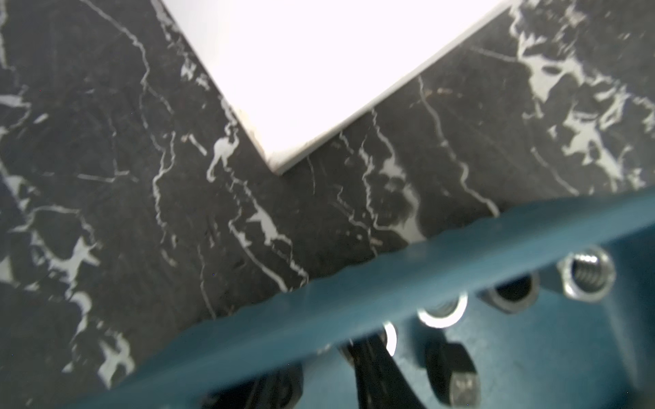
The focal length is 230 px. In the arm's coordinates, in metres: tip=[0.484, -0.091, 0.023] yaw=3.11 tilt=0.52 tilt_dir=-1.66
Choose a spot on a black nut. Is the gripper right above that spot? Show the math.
Black nut: at (453, 375)
Where the gripper would land: (320, 314)
Offset right in the picture ≈ 0.049 m
Offset up in the picture ≈ -0.012 m
Picture right, in the arm's axes = (cos(yaw), sin(yaw)) = (cos(3.11), sin(3.11)) = (-1.000, 0.032)
Picture up, in the arm's axes = (-sin(yaw), cos(yaw)) = (-0.032, -1.000)
Move = offset right × picture right + offset up × picture up = 0.049 × (-1.000, 0.032) + (-0.012) × (-0.032, -1.000) = (-0.049, 0.014) m
Target = tip + move = (0.484, -0.091) + (-0.049, 0.014) = (0.435, -0.077) m
Length of the move = √((-0.049)² + 0.014²) = 0.051 m
Lined up (within 0.02 m)? 0.051 ≥ 0.02, so no
